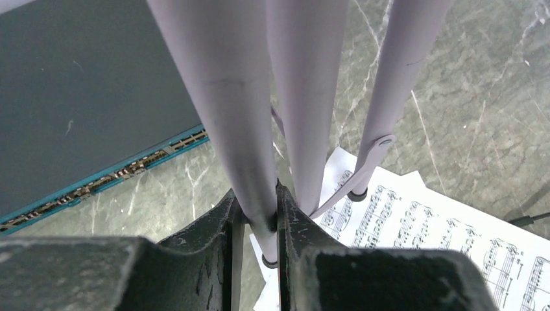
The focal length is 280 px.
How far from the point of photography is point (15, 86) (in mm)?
346

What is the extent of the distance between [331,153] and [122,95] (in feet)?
0.858

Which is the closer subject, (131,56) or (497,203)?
(497,203)

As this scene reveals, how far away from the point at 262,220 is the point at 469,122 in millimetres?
353

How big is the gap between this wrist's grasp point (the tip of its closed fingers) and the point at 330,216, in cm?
18.8

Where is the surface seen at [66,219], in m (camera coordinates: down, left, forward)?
(0.075, 0.252, 0.336)

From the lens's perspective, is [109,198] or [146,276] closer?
[146,276]

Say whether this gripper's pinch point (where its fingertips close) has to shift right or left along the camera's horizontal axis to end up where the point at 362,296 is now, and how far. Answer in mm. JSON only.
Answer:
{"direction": "right", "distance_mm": 16}

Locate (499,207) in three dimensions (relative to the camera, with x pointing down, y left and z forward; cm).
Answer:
(5.6, -25.2, 31.0)

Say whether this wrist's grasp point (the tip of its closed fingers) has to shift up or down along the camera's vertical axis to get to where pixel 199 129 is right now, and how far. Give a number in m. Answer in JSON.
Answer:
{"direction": "up", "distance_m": 0.049}

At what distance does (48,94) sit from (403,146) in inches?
17.29

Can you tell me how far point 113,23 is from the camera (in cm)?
36.8

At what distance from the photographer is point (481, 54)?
0.369 metres

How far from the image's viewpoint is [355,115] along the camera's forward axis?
0.354m

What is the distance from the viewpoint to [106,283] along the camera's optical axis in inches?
1.23

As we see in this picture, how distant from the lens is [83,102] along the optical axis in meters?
0.335

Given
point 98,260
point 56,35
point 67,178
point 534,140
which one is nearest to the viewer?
point 98,260

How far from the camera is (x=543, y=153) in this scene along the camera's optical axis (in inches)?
12.76

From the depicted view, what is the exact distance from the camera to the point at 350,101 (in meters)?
0.360

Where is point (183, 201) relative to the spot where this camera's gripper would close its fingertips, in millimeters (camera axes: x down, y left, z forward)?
(36, 102, 185)

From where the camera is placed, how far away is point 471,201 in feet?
1.028

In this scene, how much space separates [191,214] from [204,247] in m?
0.278

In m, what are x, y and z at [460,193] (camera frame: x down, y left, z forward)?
(0.041, -0.212, 0.317)

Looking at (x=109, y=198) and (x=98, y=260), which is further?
(x=109, y=198)

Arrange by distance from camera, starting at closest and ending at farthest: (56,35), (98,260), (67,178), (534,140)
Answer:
(98,260) → (67,178) → (534,140) → (56,35)

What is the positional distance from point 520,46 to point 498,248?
27.1 cm

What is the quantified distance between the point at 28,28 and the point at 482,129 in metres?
0.603
